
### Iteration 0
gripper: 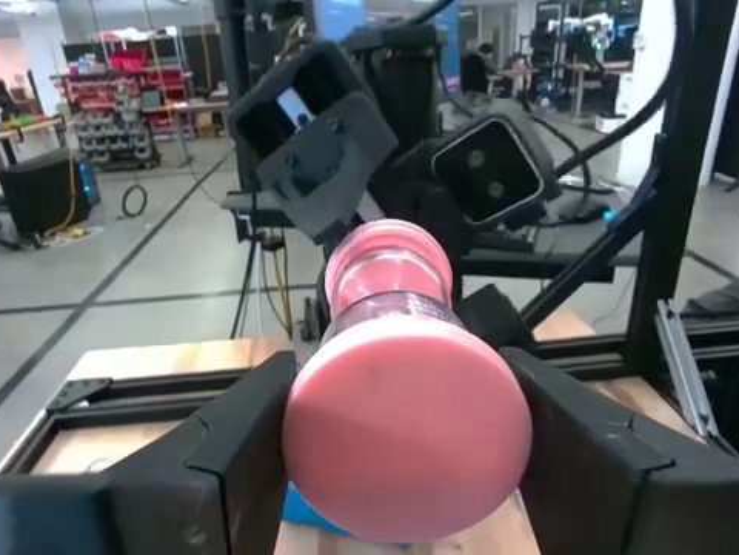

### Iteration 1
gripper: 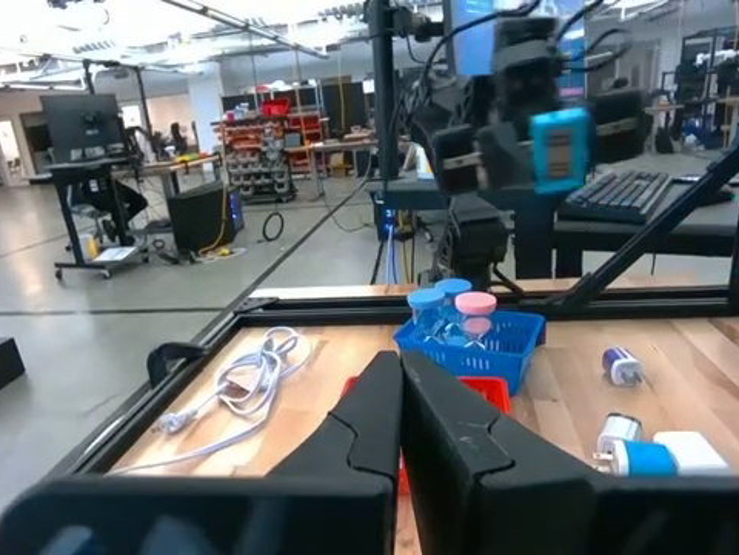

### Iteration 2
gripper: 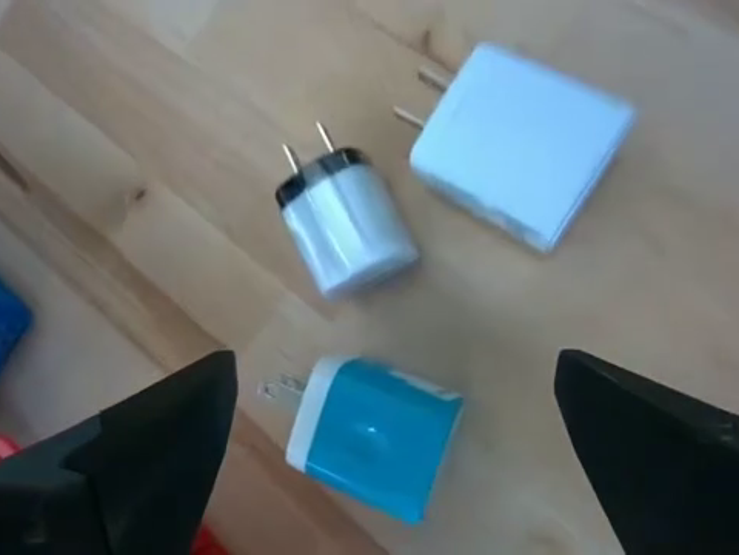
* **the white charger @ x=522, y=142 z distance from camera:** 0.123 m
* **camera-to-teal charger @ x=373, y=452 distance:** 0.119 m
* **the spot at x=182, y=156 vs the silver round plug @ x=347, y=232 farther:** The spot at x=182, y=156
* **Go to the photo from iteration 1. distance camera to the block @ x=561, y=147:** 0.389 m
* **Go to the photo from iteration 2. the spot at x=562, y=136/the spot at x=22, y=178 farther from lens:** The spot at x=22, y=178
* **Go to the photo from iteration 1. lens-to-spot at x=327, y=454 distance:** 0.062 m
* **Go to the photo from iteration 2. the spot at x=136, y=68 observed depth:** 0.194 m
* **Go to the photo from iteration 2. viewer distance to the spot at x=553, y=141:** 0.121 m
